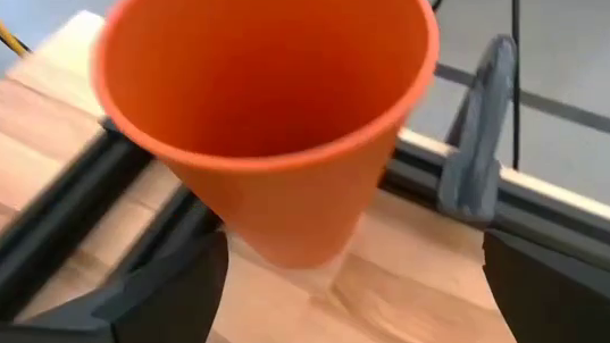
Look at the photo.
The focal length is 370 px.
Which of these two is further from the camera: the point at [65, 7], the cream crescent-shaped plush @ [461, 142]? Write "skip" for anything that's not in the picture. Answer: skip
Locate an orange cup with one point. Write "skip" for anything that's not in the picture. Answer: [270, 114]
